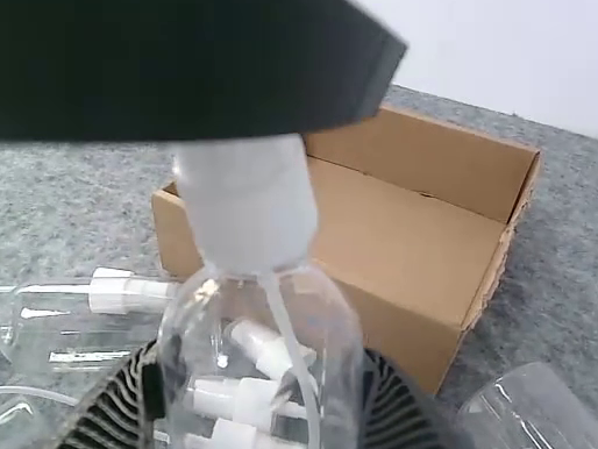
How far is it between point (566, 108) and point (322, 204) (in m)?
0.230

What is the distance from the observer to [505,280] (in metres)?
0.296

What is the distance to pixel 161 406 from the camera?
11.2 cm

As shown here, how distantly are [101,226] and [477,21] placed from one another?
1.070 feet

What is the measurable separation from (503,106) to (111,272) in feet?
1.139

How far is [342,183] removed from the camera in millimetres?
359

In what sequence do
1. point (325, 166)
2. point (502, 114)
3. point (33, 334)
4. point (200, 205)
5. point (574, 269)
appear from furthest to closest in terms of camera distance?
1. point (502, 114)
2. point (325, 166)
3. point (574, 269)
4. point (33, 334)
5. point (200, 205)

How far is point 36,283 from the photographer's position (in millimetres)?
279

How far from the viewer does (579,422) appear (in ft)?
0.762

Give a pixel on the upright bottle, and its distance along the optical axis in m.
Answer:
(248,339), 0.105 m

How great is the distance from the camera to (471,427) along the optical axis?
0.745 feet

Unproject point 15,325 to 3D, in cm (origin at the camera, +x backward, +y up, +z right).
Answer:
(-25.7, -5.0, -14.2)

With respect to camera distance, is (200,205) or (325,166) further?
(325,166)

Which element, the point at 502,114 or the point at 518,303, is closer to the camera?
the point at 518,303

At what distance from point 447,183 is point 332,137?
86 mm

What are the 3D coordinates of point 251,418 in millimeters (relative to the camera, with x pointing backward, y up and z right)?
(-108, -41, -10)

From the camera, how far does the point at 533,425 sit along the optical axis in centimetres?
23.0

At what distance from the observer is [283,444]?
109mm
